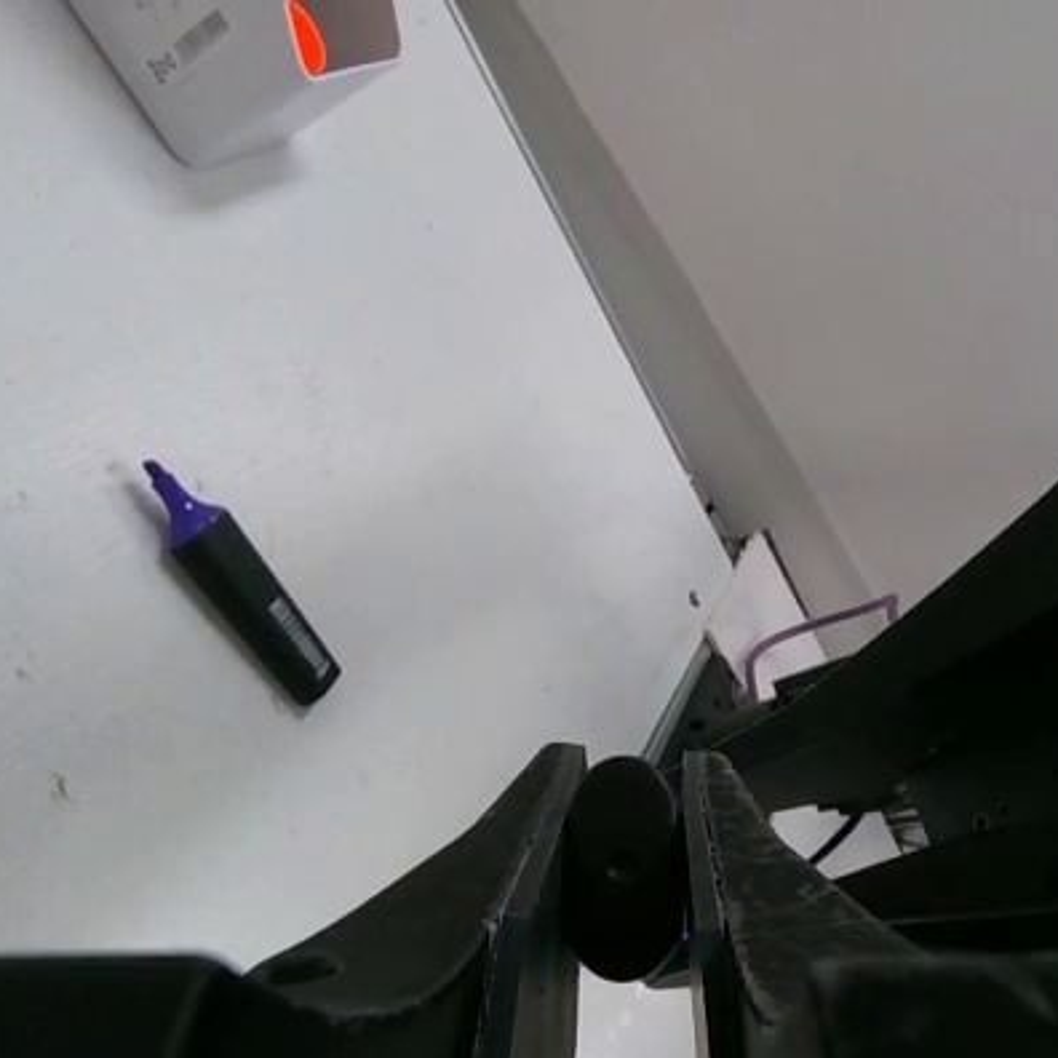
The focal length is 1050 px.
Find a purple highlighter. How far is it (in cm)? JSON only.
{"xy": [215, 549], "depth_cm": 35.6}
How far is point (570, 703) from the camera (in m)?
0.55
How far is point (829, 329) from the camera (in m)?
0.83
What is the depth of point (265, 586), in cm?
37.1
